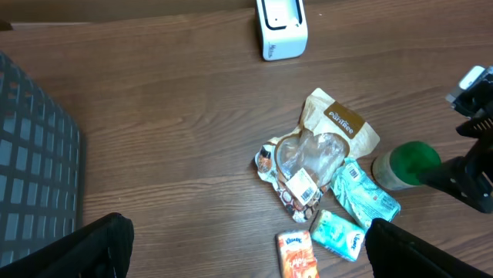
Operator: Do you know how wide the green-lidded jar @ x=397, y=167 is?
Robot: 61 mm
Operator: Along the viewing direction, how far away is the green-lidded jar @ x=397, y=167?
Robot: 380 mm
